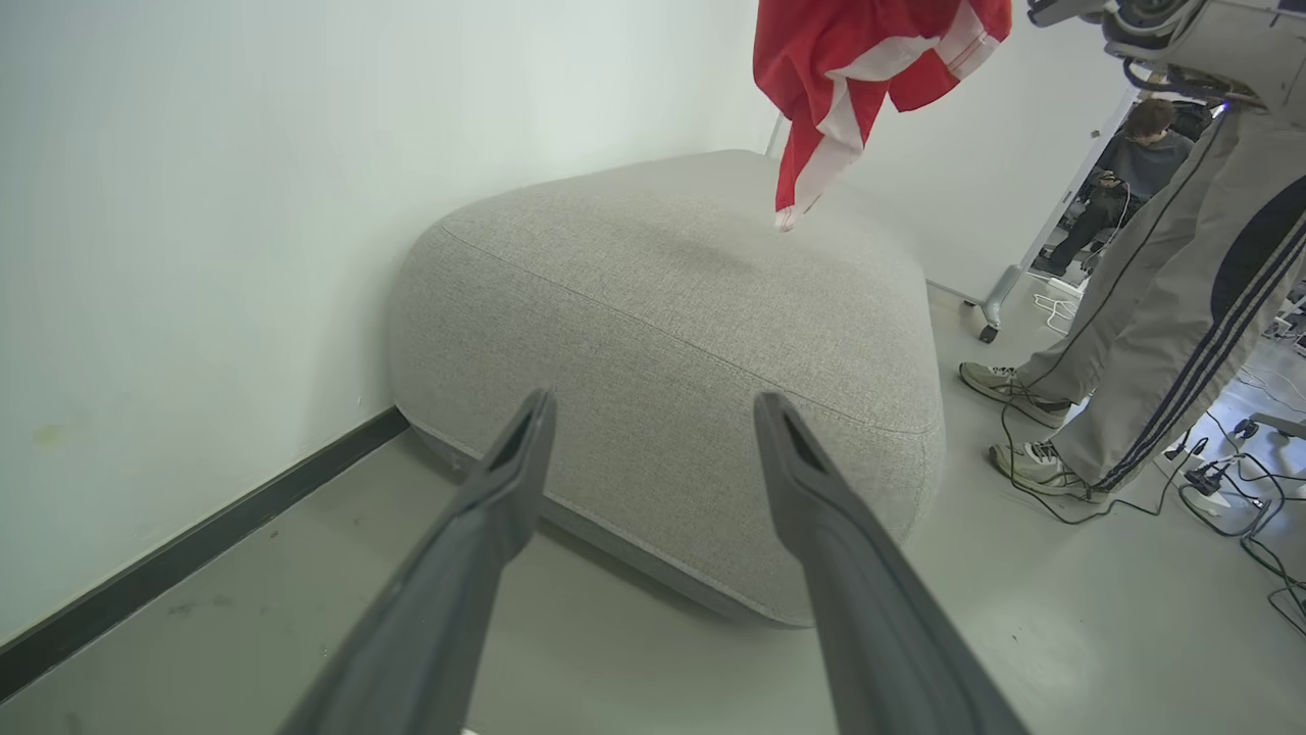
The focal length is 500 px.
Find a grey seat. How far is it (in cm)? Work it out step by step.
Position in the image: (673, 305)
Edges: (445, 217), (937, 487)
Size in the image = √((937 − 445)² + (487 − 217)²) = 561 px
Physical size ≈ 52.0 cm
Depth = focal length × physical size ÷ size in the image = 500 × 52.0 ÷ 561 = 46.3 cm
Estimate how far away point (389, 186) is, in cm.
47.9
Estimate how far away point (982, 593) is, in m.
0.729
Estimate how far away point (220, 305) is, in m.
0.384
